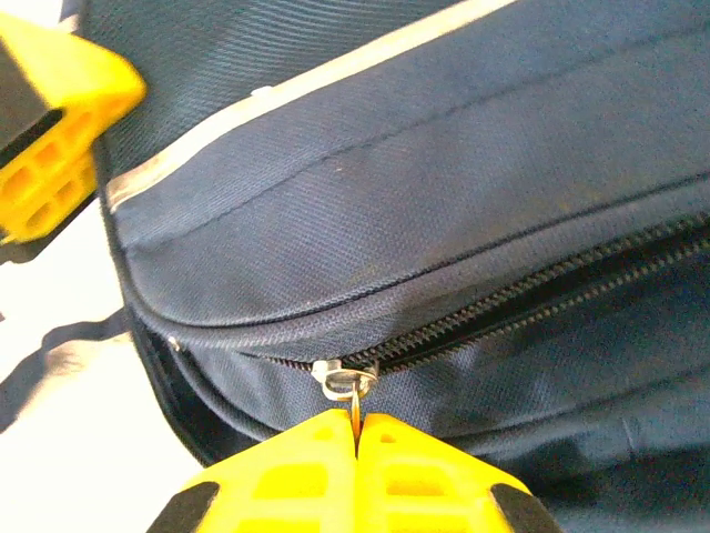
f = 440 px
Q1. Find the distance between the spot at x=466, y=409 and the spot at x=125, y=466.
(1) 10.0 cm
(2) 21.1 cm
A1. 2

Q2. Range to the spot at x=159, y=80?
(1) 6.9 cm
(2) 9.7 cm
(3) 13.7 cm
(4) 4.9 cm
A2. 3

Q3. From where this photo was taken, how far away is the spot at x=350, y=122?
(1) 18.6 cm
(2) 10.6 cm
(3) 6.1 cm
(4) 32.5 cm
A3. 2

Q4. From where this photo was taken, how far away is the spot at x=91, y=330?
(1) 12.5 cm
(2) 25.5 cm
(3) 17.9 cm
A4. 2

